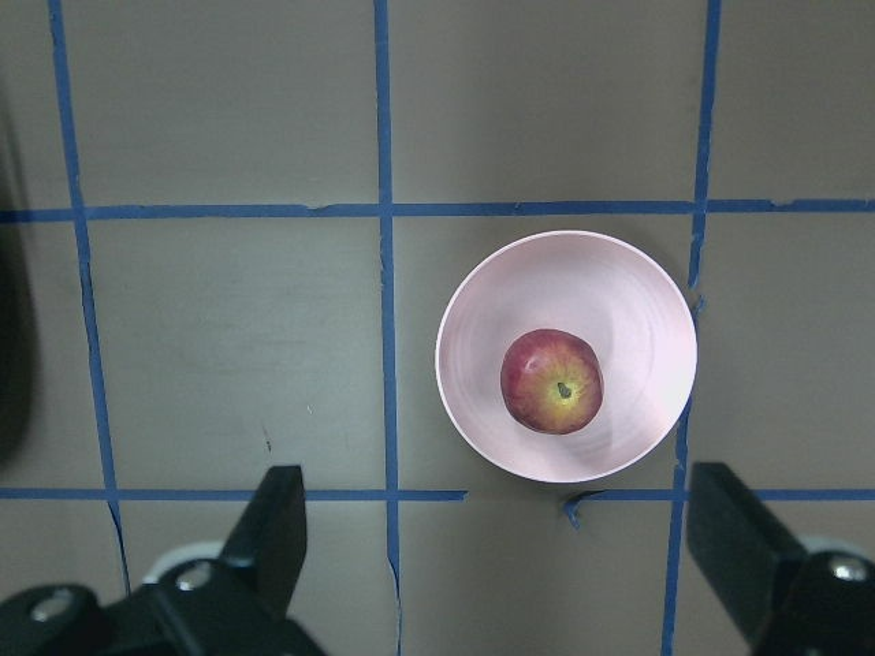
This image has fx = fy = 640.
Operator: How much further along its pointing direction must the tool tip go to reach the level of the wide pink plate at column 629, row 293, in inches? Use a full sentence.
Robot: The forward distance from the fingertips along the gripper's axis to the wide pink plate at column 629, row 293 is 13.2 inches.
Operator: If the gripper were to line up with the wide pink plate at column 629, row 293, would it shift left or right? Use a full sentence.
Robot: Relative to the end effector, the wide pink plate at column 629, row 293 falls on the right.
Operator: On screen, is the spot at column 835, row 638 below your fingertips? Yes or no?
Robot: Yes.
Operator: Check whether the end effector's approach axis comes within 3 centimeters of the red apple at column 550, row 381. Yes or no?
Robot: No
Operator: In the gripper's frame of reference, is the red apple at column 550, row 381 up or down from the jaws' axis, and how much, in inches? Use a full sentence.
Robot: The up/down offset of the red apple at column 550, row 381 from the tool axis, in the tool frame, is 2.2 inches down.
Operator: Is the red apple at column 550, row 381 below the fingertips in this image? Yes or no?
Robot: No.
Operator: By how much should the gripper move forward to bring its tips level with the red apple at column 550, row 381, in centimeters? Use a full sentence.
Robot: The axial distance from the jaws to the red apple at column 550, row 381 is 27.2 centimeters.
